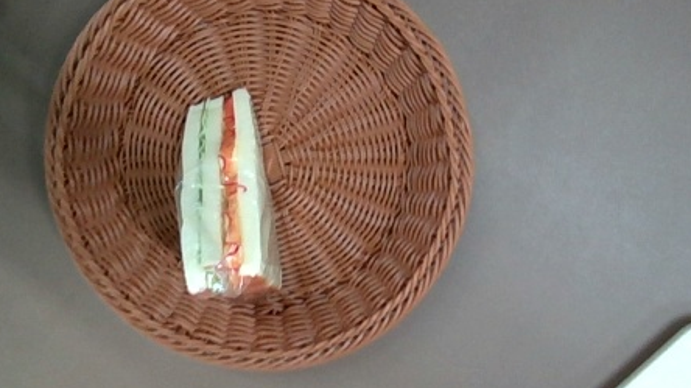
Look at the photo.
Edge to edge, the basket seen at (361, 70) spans 287 mm.
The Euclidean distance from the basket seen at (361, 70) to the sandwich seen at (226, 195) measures 143 mm.
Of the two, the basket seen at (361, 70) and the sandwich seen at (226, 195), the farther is the basket.
